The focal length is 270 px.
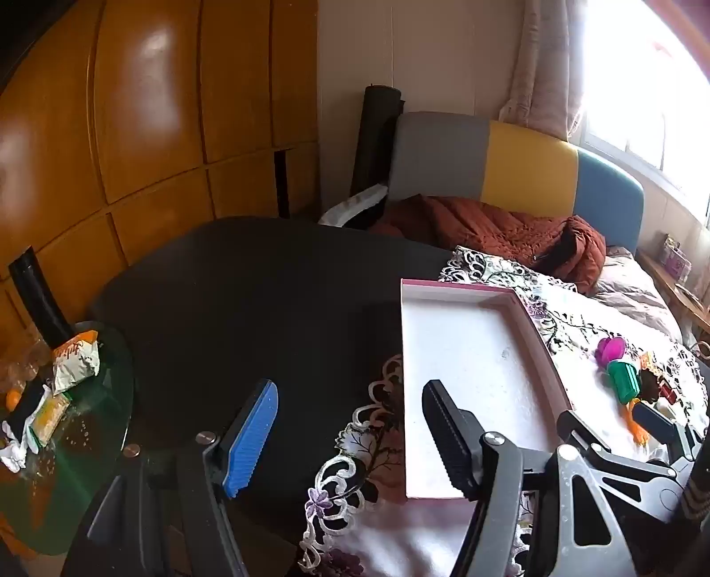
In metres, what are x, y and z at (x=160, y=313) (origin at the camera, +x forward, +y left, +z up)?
(0.393, 0.327, -0.006)

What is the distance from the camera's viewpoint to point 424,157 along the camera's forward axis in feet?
3.034

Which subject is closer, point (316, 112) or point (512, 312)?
point (512, 312)

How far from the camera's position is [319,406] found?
26.7 centimetres

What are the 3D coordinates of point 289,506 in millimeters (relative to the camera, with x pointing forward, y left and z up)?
(183, 51, -165)

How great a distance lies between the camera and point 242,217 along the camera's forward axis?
74.2cm

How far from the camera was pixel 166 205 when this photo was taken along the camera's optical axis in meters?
0.672

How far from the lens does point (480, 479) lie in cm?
6.0

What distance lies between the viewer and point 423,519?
0.170 metres

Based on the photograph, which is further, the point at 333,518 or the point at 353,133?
the point at 353,133

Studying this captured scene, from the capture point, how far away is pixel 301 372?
303 mm

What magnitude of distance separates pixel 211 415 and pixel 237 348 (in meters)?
0.103

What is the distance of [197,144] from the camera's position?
2.261 feet

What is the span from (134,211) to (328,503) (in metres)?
0.844

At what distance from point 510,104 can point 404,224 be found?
0.791 metres

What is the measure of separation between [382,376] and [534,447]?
0.191 metres

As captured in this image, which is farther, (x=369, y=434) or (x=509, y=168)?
(x=509, y=168)

